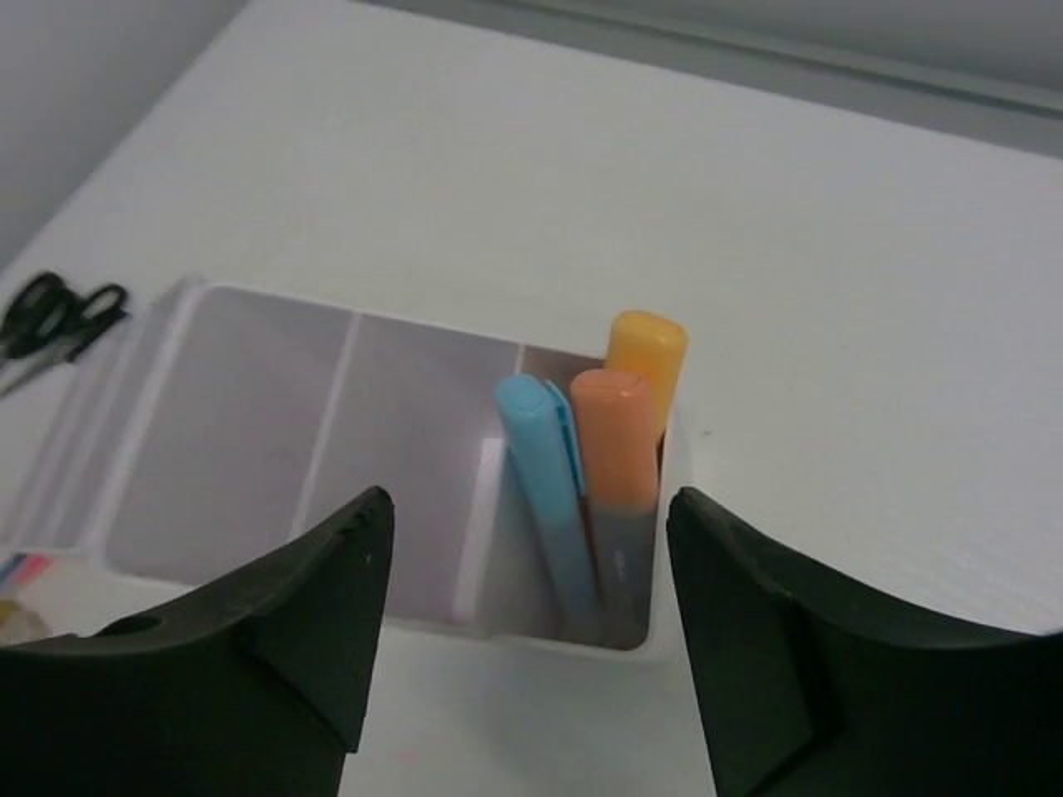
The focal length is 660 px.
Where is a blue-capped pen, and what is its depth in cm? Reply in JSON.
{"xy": [537, 414], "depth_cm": 18.1}
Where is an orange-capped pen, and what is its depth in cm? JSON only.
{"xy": [610, 399], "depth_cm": 18.0}
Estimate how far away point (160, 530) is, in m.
0.193
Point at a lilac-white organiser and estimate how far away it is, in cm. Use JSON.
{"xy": [238, 410], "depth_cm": 22.2}
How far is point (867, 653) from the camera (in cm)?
6.1
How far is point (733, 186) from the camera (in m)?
0.323
